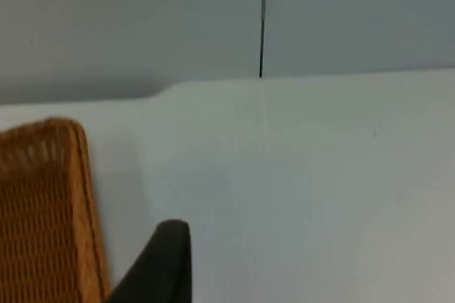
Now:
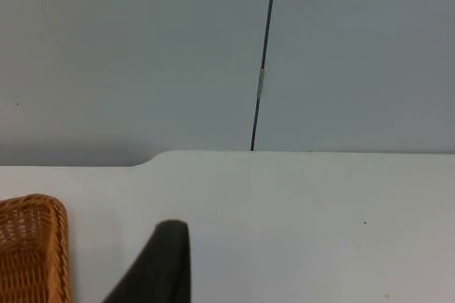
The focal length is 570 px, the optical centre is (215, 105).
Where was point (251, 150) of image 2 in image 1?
[260, 76]
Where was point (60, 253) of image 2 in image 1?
[82, 170]
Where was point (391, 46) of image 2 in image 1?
out of view
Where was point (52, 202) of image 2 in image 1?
[70, 123]
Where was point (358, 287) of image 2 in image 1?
[371, 190]
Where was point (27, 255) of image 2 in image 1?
[50, 178]
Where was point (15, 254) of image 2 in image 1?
[38, 178]
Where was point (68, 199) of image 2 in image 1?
[85, 130]
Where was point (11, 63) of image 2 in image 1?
out of view
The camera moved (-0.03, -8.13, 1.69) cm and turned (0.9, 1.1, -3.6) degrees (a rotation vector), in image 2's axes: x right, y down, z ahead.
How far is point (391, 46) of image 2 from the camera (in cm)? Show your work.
Match in image 1: out of view, so can't triangulate
Estimated depth ≈ 63.8 cm
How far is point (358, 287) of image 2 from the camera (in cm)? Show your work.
Match in image 1: (371, 190)
Lens distortion: small
Without the rotation = (371, 190) rotated by (-0.9, -1.1, 3.6) degrees = (354, 208)
Disparity in y = 208 - 287 = -79 px
Pixels from centre = 208 - 105 = 103 px
Depth = (focal length * move down - pixels from centre * move ahead) / disparity = (570 * (-8.13) - 103 * 1.69) / (-79) = (-4634.1 - 174.07) / (-79) = -4808.17 / (-79) = 60.9 cm
